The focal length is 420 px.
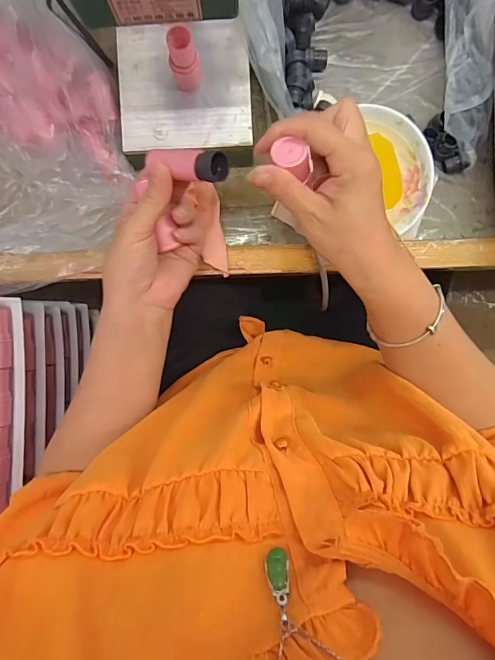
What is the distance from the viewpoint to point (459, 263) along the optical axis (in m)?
0.425

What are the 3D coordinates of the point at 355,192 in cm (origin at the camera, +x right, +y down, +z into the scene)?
(7.0, -9.0, 27.3)

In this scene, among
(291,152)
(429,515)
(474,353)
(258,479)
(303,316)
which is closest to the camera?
(429,515)

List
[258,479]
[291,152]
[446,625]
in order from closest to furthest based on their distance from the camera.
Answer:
[446,625] → [258,479] → [291,152]

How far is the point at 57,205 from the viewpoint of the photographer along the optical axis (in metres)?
0.433

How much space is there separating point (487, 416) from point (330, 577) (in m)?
0.206

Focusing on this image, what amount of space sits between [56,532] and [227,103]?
1.210 ft

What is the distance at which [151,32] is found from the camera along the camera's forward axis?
1.274ft

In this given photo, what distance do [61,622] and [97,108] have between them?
39.9 cm

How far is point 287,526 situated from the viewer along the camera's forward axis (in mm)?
225

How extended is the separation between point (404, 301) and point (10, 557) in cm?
28.1

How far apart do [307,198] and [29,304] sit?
323 millimetres

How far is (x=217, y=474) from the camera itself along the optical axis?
0.797 feet

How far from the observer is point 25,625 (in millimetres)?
180

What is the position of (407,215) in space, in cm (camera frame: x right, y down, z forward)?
(16.0, -11.4, 42.1)

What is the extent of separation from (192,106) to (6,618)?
0.399 m

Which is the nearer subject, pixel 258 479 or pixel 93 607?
pixel 93 607

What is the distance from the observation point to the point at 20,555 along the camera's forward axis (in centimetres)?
20.1

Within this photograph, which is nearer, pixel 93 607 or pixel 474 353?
pixel 93 607

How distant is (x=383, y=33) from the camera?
433 mm

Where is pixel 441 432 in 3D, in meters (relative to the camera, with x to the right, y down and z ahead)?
(0.120, 0.063, 0.259)

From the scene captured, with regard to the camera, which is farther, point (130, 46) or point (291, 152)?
point (130, 46)

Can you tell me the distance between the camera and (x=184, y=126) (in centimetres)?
39.0
